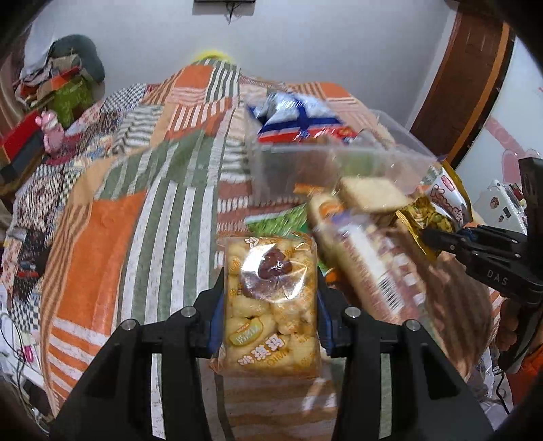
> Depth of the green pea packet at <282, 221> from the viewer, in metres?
I'd estimate 0.184 metres.
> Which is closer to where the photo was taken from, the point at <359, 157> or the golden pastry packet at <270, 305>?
Pretty sure it's the golden pastry packet at <270, 305>.
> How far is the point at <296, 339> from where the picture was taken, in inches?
About 3.2 inches.
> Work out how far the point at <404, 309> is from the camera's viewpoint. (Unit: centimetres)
12.5 centimetres from the camera.
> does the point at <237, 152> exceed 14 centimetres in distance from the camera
yes
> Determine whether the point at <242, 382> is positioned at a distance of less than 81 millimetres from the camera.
no
